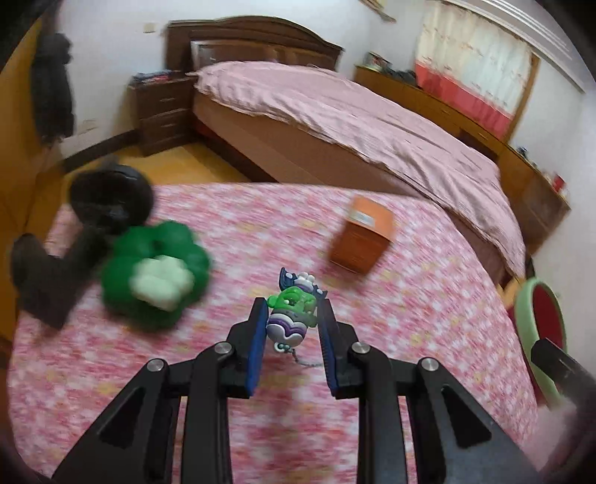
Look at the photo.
How far is the surface at x=351, y=156 from me, looking through this camera? Report lengths in inches. Digits only.
28.4
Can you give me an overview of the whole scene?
This is a bedroom with a wooden-framed bed, a dark nightstand and a curtained window in the background. In front is a surface covered with a patterned cloth, holding a green rounded object with a pale centre, a dark object and an orange-brown box. Two black gripper jaws reach in from the bottom, with a small green, purple and white figure between them.
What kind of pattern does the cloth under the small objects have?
It has a busy floral-looking pattern in pink, red and white.
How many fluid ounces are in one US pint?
There are 16 US fluid ounces in one US pint.
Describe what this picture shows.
A black gripper holds or hovers around a small colourful figure above a cloth-covered surface in a bedroom.
